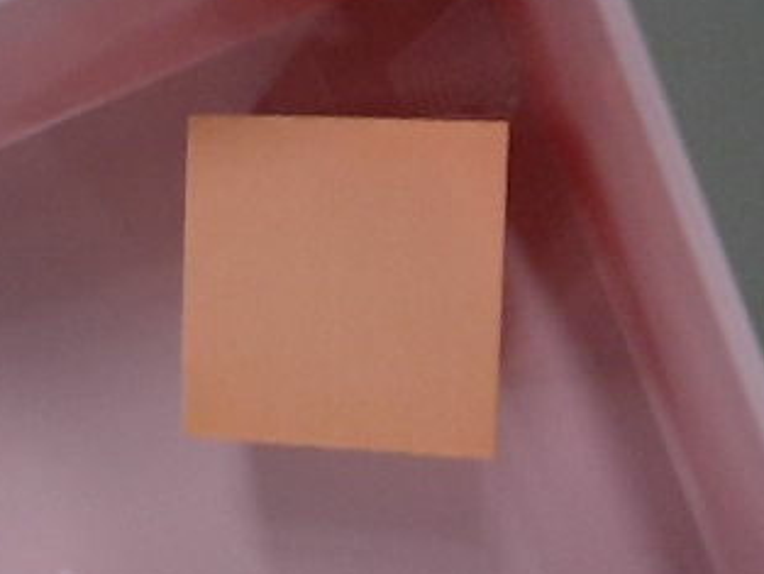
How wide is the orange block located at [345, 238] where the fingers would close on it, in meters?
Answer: 0.067 meters wide.
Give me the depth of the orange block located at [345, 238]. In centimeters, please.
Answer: The depth is 23.7 centimeters.
